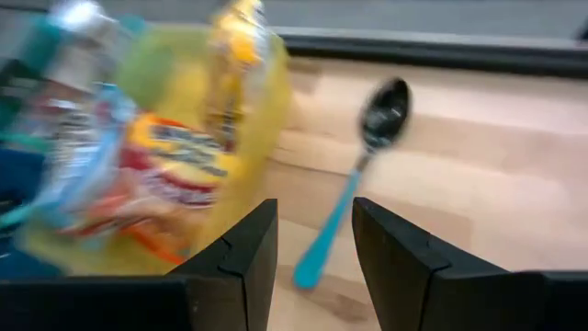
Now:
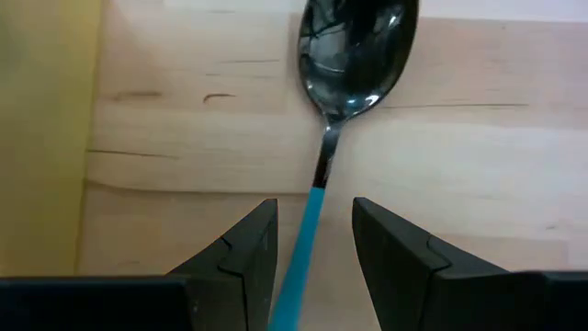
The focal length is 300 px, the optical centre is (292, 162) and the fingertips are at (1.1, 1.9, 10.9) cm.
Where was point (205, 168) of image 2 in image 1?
[312, 159]
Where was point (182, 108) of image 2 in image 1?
[310, 136]
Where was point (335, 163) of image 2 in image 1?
[368, 165]
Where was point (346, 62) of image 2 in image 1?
[378, 126]
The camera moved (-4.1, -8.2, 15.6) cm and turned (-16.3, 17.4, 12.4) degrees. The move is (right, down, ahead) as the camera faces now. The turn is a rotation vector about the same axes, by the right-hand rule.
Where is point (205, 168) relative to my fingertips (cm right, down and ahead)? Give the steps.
In image 1: (312, 159)
Lens distortion: small
Corrected for the turn = (312, 159) rotated by (16.3, -17.4, -12.4) degrees = (207, 75)
Shift in y = 75 - 168 = -93 px
Pixels from centre = 75 - 162 = -87 px
Depth = (focal length · move down - pixels from centre · move ahead) / shift = (300 · (-8.2) - (-87) · 15.6) / (-93) = (-2460 - (-1357.2)) / (-93) = -1102.8 / (-93) = 11.9 cm
Right of the camera = (x - centre x) · depth / focal length = (205 - 292) · 11.9 / 300 = -3.5 cm
Down from the camera = (y - centre y) · depth / focal length = (168 - 162) · 11.9 / 300 = 0.2 cm
Offset = (right, down, depth) - fingertips = (-3.5, 0.2, 11.9) - (1.1, 1.9, 10.9) = (-4.6, -1.7, 1.0) cm
Would closing now pinch that exact spot? maybe
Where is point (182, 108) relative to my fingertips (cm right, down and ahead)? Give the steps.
In image 1: (310, 136)
Lens distortion: small
Corrected for the turn = (310, 136) rotated by (16.3, -17.4, -12.4) degrees = (199, 50)
Shift in y = 50 - 108 = -58 px
Pixels from centre = 50 - 162 = -112 px
Depth = (focal length · move down - pixels from centre · move ahead) / shift = (300 · (-8.2) - (-112) · 15.6) / (-58) = (-2460 - (-1747.2)) / (-58) = -712.8 / (-58) = 12.3 cm
Right of the camera = (x - centre x) · depth / focal length = (182 - 292) · 12.3 / 300 = -4.5 cm
Down from the camera = (y - centre y) · depth / focal length = (108 - 162) · 12.3 / 300 = -2.2 cm
Offset = (right, down, depth) - fingertips = (-4.5, -2.2, 12.3) - (1.1, 1.9, 10.9) = (-5.6, -4.1, 1.4) cm
Would closing now pinch that exact spot? no
